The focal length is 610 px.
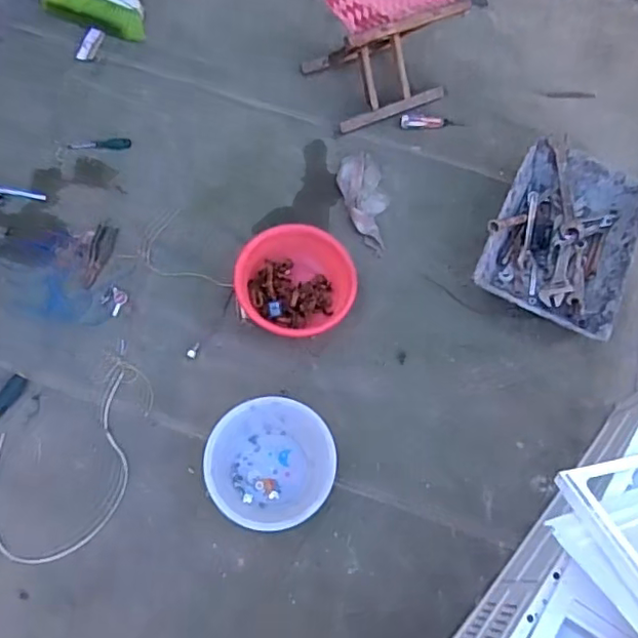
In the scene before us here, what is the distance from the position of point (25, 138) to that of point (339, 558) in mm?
1175

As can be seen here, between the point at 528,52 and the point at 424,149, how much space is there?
44.8 centimetres

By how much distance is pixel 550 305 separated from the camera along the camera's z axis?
137.5 centimetres

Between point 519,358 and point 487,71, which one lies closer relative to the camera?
point 519,358

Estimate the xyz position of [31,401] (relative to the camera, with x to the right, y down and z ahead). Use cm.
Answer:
(-58.5, 16.8, 123.9)

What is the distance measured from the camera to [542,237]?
142.0 cm

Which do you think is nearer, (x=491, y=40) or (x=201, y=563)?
(x=201, y=563)

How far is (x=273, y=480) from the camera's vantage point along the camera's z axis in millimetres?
1227

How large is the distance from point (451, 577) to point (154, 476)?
0.604m

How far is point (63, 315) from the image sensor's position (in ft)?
4.280

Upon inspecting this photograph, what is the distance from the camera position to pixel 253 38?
1.582m

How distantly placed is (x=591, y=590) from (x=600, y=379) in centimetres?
49.9

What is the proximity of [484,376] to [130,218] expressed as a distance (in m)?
0.876

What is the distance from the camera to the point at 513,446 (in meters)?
1.245

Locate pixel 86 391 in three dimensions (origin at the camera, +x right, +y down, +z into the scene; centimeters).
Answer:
(-47.9, 14.9, 125.6)

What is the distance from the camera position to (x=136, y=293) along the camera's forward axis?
1.349m

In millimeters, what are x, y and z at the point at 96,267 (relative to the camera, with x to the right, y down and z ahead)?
(-493, -115, 1351)

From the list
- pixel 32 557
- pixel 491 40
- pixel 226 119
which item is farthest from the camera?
pixel 491 40

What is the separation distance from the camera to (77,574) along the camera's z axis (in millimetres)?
1151

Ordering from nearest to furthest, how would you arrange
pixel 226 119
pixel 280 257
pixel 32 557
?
pixel 32 557, pixel 280 257, pixel 226 119

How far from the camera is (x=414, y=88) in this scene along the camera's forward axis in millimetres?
1564

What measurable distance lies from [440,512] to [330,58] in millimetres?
1152

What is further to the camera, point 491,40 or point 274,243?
point 491,40
